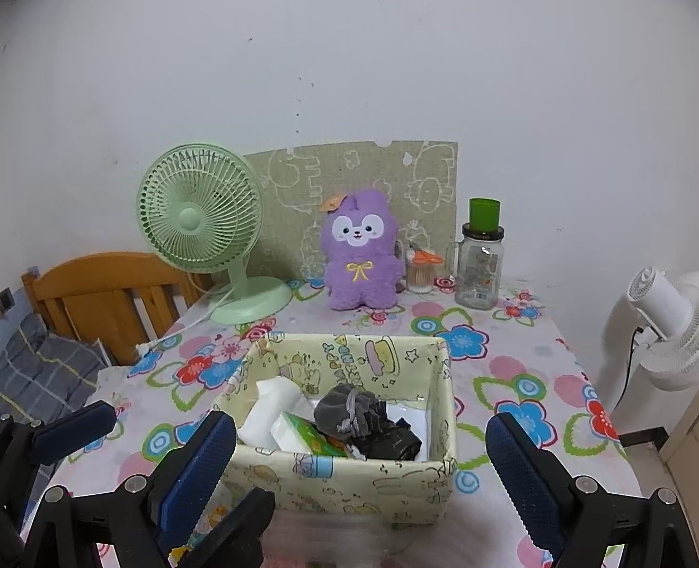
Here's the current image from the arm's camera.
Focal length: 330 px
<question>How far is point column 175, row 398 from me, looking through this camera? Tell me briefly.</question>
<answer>387 mm.</answer>
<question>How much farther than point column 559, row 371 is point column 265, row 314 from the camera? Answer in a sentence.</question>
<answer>My estimate is 207 mm.</answer>
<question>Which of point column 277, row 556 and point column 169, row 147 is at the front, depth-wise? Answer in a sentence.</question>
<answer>Point column 277, row 556 is closer to the camera.</answer>
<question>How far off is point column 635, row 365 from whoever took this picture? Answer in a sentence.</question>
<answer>It's 505 mm away.</answer>
